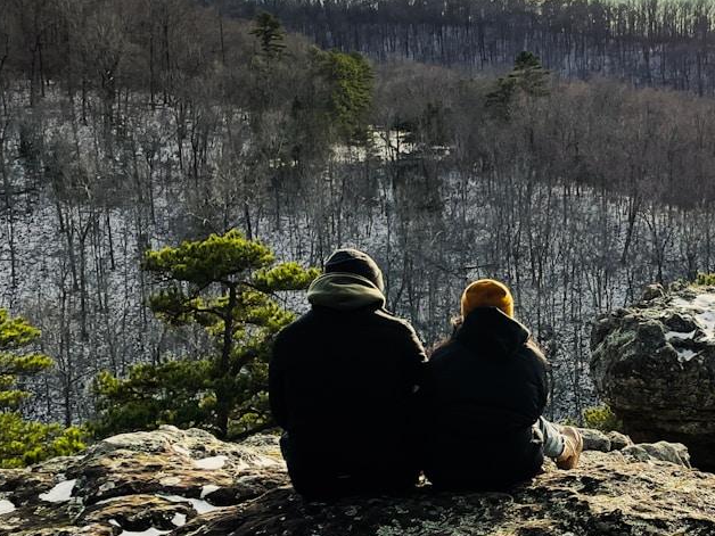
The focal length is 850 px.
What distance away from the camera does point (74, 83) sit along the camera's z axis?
68.9 meters

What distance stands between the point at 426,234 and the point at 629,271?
13026 millimetres

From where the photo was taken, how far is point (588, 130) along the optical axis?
62151 mm

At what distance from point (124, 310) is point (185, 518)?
44249mm

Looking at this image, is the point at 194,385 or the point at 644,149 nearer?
the point at 194,385

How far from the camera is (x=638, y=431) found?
34.7ft

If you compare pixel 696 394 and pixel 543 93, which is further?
pixel 543 93

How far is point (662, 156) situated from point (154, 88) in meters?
37.2

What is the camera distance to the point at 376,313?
4819mm

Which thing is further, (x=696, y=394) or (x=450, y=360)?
(x=696, y=394)

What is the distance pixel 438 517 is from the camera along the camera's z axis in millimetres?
4615

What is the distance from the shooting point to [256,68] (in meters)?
63.6

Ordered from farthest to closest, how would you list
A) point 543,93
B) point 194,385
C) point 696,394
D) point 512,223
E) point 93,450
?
point 543,93 → point 512,223 → point 194,385 → point 696,394 → point 93,450

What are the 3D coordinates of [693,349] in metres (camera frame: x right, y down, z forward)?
(4.13, 0.99, 9.86)

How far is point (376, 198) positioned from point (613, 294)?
1732cm

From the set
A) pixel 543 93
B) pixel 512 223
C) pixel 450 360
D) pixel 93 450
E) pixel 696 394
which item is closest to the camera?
pixel 450 360

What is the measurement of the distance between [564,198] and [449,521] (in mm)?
56177

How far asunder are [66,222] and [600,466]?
50351mm

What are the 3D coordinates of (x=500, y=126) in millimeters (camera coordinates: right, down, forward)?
(10643, -10383, 62628)

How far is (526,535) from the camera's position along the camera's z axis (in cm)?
429

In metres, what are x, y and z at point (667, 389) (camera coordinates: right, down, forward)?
(3.79, 1.49, 9.86)

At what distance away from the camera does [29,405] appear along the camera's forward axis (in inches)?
1714

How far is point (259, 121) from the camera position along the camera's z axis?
59153mm
